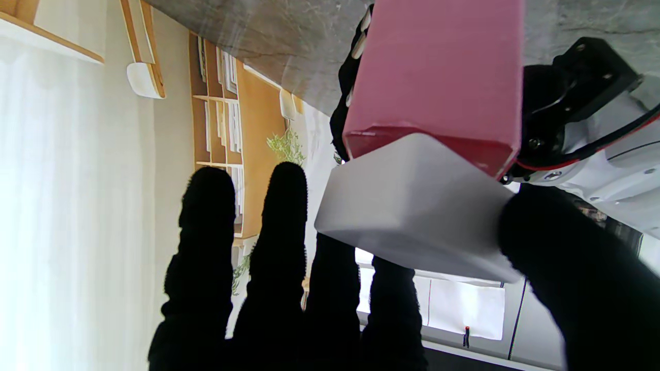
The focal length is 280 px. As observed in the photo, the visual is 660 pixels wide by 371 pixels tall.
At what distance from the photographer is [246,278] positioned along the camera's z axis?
0.562 metres

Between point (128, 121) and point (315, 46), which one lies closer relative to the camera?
point (128, 121)

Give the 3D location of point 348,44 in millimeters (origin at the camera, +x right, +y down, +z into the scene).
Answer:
(40, -224, 439)

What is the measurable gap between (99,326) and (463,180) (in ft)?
1.352

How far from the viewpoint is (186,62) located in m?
0.455

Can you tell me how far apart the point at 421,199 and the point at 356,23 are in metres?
0.380

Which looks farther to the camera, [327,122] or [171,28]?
[327,122]

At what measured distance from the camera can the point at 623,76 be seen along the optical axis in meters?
0.165

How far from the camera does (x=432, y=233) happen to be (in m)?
0.069

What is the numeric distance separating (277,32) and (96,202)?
33.9cm

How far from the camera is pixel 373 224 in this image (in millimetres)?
74

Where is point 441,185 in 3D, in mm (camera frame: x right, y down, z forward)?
(30, -1, 70)

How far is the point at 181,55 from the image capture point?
0.449m

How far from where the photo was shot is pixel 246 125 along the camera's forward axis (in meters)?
0.568

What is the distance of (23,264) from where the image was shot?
0.264m

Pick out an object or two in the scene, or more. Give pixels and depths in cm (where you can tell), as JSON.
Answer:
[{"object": "scraper", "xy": [413, 206], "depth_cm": 6.9}, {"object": "container", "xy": [438, 77]}]

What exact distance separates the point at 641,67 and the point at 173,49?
2.180 feet

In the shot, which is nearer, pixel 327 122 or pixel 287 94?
pixel 287 94
